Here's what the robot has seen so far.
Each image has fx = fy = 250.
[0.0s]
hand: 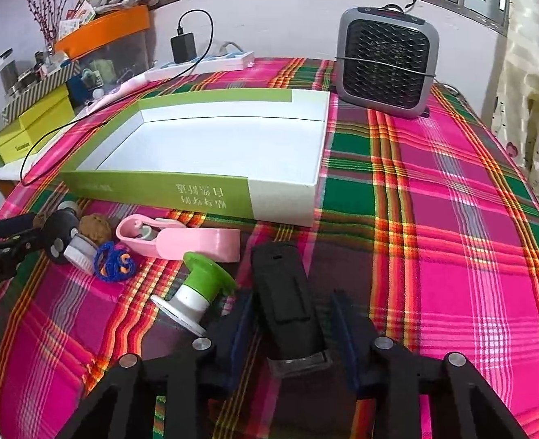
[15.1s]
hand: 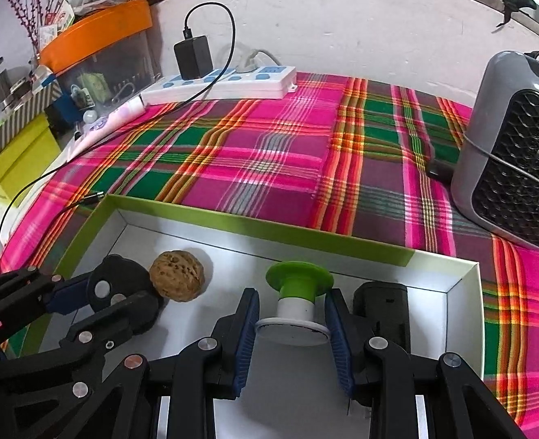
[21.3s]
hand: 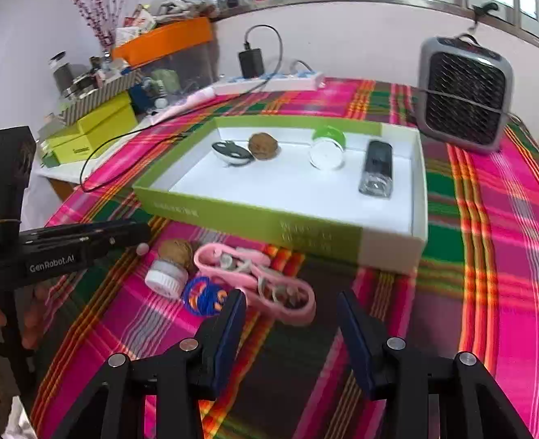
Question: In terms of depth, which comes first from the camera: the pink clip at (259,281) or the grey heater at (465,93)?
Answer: the pink clip

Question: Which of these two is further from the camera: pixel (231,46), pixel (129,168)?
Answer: pixel (231,46)

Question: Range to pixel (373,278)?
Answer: approx. 14.5 cm

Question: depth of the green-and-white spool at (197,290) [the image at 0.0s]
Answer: approx. 10.8 cm

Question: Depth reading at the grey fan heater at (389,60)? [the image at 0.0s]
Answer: approx. 21.2 cm

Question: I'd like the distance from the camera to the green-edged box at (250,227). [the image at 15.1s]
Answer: approx. 12.9 cm

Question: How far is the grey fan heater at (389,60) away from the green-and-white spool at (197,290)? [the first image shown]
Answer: approx. 28.3 cm

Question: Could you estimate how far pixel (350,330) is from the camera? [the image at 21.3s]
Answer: approx. 8.9 cm

